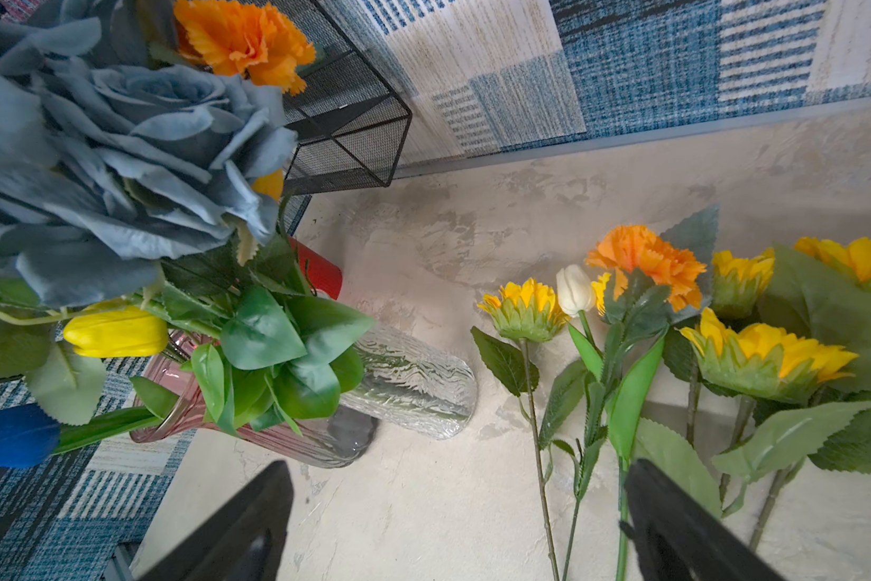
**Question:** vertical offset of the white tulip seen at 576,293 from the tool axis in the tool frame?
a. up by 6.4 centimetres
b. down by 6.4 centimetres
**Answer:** b

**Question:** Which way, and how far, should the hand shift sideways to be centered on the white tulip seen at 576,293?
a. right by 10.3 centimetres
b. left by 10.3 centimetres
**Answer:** a

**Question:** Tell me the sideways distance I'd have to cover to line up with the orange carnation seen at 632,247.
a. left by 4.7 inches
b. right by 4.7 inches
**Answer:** b

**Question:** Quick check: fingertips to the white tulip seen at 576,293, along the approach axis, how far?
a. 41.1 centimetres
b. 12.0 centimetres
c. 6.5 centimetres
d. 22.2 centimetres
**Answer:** d

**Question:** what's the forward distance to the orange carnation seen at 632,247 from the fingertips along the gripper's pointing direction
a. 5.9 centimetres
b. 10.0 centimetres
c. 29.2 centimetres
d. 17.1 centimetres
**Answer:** d

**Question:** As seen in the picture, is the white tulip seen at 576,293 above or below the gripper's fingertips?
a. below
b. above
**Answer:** b

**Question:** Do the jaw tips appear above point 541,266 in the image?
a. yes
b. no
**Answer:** b

